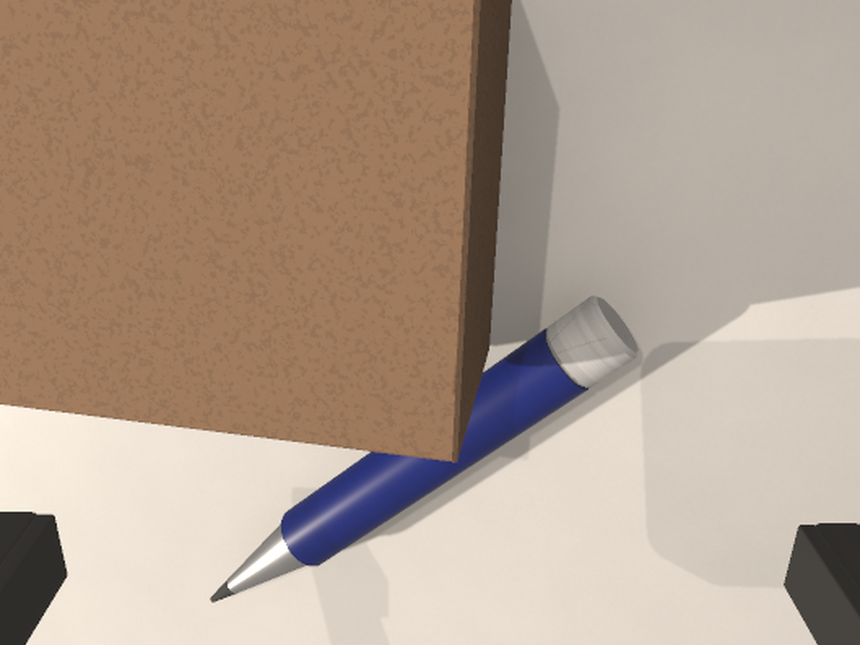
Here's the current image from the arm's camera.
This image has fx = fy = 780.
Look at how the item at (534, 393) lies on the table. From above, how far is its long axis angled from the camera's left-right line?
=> Approx. 42°.
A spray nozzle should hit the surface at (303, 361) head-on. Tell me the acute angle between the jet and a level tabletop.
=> Approx. 90°.
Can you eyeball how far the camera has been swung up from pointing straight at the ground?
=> Approx. 24°.
